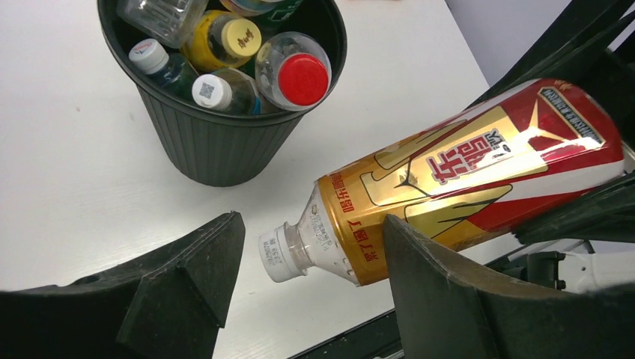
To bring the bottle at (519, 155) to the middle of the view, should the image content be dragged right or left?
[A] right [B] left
B
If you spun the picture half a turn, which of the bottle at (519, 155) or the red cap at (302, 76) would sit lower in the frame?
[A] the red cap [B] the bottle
A
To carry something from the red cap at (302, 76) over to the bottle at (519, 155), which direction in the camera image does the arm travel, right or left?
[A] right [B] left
A
